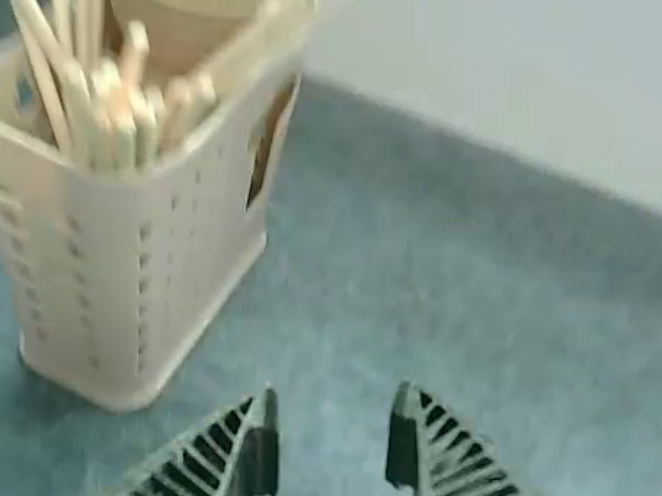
**Range to the basket @ [131, 234]? No need to be exact.**
About 22 centimeters

**Find out if the spot at [576, 429] is farther than 20 centimeters from the camera
Reply YES or NO.**
YES

**depth of the spot at [226, 104]
No need to be exact.**
About 24 centimeters

**Between the spot at [473, 365] and the spot at [172, 268], how far is it? No need to be exact.**
About 18 centimeters

